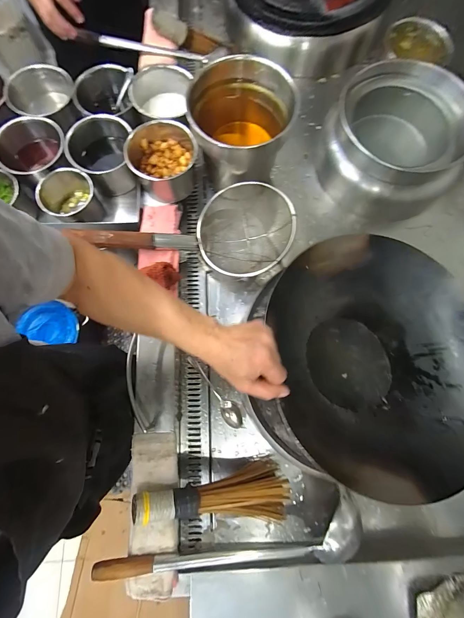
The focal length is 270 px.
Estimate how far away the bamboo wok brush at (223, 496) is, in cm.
53.2
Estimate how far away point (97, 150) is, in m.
0.630
